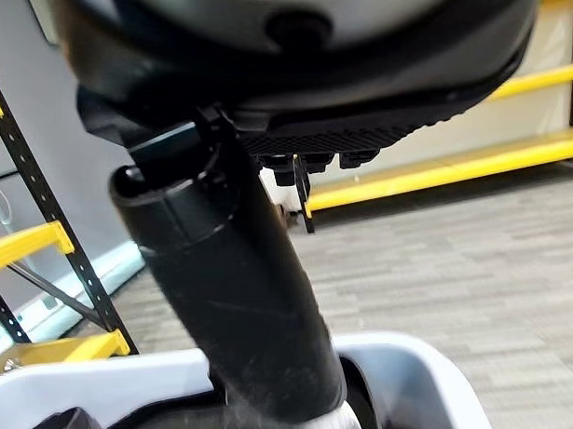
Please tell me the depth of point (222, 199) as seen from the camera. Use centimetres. ~6.1 cm
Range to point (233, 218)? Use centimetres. ~6.3 cm
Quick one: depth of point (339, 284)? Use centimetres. ~115.3 cm
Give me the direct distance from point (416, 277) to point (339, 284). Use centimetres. ~29.1 cm
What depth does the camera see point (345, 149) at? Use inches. ~3.1 in
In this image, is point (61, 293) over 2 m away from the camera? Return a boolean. false
